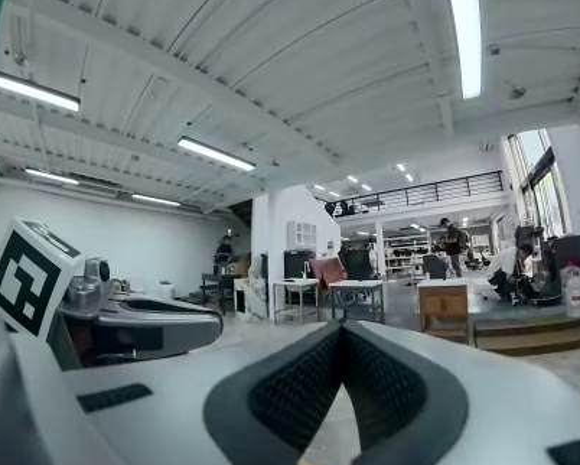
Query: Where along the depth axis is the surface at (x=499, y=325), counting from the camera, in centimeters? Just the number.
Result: 167.8
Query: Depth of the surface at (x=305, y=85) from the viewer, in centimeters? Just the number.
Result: 202.9
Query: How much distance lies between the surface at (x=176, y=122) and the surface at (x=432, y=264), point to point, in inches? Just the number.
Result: 158.8
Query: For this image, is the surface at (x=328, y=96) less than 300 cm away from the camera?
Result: yep
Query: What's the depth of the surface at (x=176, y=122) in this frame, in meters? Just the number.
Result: 2.702
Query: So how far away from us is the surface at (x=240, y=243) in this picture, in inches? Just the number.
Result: 258.0
